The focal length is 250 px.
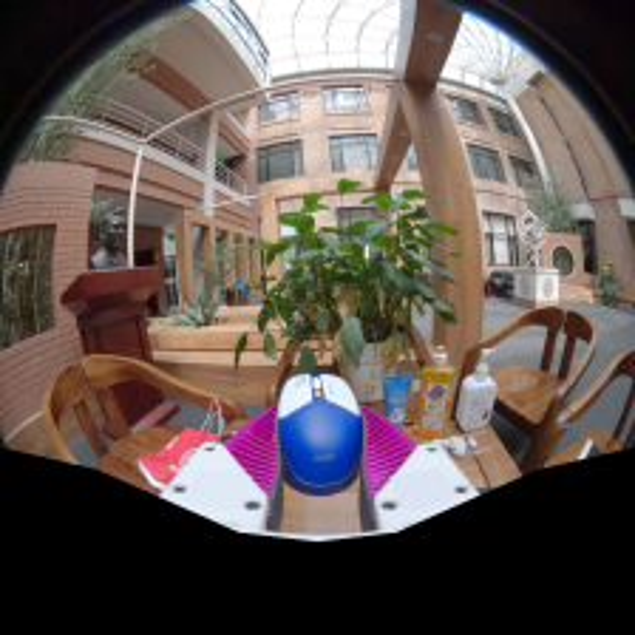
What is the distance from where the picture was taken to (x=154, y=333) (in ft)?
8.00

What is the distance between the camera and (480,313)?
140.8 cm

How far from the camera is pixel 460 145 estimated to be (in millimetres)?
1191

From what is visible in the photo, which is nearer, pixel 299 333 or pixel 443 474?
pixel 443 474

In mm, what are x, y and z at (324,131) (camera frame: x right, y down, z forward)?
(218, -6039, 6429)

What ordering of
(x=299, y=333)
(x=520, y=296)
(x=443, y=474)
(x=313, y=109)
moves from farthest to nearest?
1. (x=313, y=109)
2. (x=520, y=296)
3. (x=299, y=333)
4. (x=443, y=474)

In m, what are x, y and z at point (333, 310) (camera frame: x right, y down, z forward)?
(0.057, -0.024, 0.925)

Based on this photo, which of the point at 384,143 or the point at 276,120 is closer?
the point at 384,143

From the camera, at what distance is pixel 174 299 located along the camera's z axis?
7.14m

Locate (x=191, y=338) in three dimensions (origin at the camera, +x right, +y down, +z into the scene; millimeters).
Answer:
(-1283, 223, 2283)

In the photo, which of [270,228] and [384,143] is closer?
[384,143]

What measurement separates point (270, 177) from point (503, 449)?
28.892 ft

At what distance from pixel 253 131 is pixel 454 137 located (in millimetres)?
8647

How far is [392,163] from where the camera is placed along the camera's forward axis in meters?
2.95

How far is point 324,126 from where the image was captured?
638.2cm

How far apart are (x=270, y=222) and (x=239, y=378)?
149.59 inches

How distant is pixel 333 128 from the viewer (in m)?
6.36

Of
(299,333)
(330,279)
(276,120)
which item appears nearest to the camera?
(330,279)

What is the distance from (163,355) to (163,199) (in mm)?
4687

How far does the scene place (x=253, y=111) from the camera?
6748 mm

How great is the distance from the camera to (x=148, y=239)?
567.5cm

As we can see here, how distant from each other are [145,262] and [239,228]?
3.09 meters

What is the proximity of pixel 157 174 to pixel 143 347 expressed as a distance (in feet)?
16.79
